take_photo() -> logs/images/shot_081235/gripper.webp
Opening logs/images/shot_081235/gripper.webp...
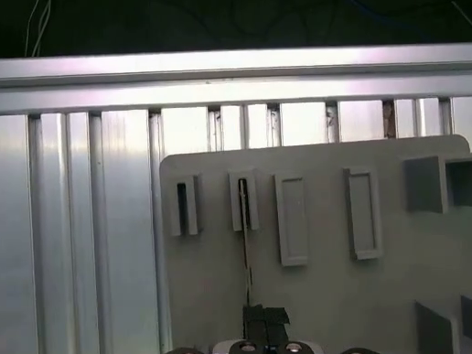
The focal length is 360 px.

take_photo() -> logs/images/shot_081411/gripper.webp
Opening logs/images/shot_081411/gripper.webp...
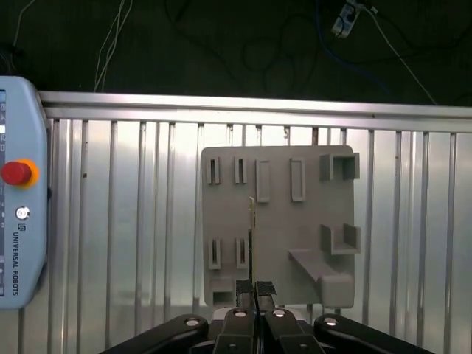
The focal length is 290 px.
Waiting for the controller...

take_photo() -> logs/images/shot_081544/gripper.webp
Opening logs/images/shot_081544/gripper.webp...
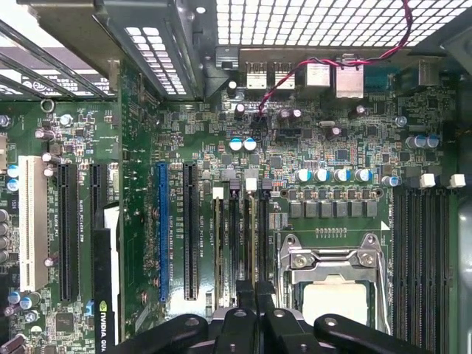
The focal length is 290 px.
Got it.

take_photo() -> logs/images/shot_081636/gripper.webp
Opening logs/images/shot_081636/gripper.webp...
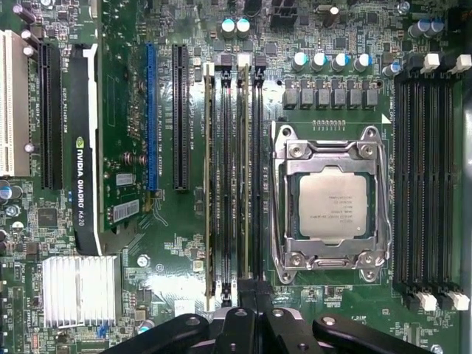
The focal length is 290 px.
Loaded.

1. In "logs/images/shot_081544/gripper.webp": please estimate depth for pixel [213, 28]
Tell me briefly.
Pixel [213, 28] sits about 143 mm away.
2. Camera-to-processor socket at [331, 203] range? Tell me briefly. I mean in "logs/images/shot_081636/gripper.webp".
184 mm, roughly.
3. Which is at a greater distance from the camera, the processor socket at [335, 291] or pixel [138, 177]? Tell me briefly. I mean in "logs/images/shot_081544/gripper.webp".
The processor socket at [335, 291] is further away.
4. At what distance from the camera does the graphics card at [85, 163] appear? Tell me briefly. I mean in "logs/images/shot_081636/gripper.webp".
118 mm.
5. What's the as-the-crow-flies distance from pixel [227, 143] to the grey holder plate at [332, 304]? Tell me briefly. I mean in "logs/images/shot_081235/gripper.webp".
My estimate is 127 mm.
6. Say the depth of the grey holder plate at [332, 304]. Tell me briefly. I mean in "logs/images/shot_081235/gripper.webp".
Approximately 235 mm.
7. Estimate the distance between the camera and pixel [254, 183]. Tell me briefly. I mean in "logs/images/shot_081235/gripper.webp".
214 mm from the camera.
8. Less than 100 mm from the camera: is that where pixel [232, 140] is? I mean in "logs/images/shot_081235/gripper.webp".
No
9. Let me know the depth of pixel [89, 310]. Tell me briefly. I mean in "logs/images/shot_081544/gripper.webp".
The depth is 195 mm.
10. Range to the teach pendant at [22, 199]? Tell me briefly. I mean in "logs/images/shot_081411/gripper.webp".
The teach pendant at [22, 199] sits about 363 mm away.
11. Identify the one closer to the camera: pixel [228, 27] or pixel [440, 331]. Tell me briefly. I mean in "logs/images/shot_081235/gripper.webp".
Pixel [440, 331] is nearer.
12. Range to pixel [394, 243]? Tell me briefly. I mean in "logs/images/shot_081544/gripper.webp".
Roughly 202 mm from the viewpoint.
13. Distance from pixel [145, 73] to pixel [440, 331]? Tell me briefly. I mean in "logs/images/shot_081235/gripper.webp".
Estimated: 244 mm.
